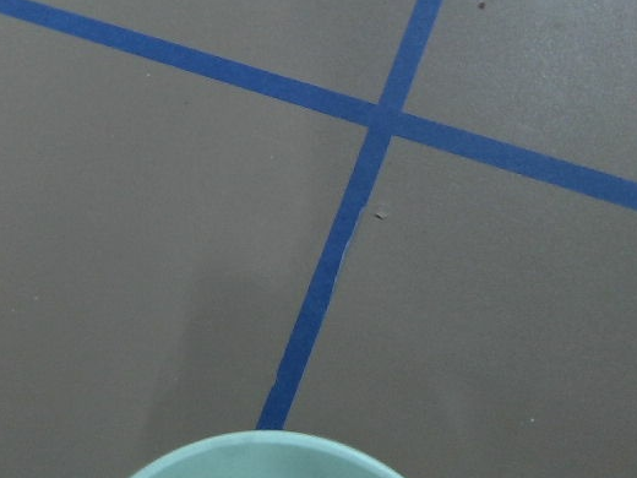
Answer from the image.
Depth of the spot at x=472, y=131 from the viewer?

about 22.5cm

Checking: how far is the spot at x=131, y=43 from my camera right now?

about 24.8cm

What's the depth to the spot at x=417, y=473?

about 21.3cm

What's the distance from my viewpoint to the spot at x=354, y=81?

about 23.3cm

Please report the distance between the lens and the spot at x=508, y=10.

about 22.8cm

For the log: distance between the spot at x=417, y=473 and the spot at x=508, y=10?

about 18.5cm

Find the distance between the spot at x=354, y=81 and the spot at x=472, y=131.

about 5.2cm

